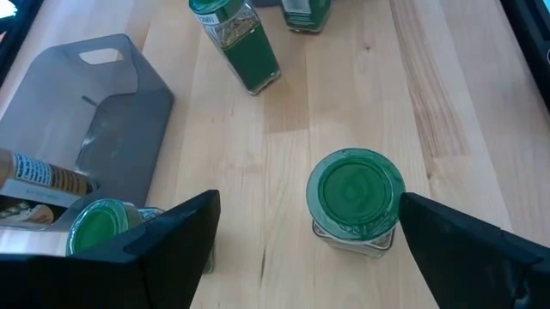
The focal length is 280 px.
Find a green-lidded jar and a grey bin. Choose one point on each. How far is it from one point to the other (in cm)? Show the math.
Green-lidded jar: pixel (228, 17), depth ~ 21.7 cm
Grey bin: pixel (84, 119), depth ~ 35.3 cm
Difference across the image ~ 21.7 cm
Depth difference = 35.3 - 21.7 = 13.6 cm
Straight-line distance = sqrt(difference across the image**2 + depth difference**2) = sqrt(21.7**2 + 13.6**2) = 25.6 cm
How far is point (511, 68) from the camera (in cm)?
23.6
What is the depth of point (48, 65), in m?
0.31
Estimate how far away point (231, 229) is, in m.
0.25
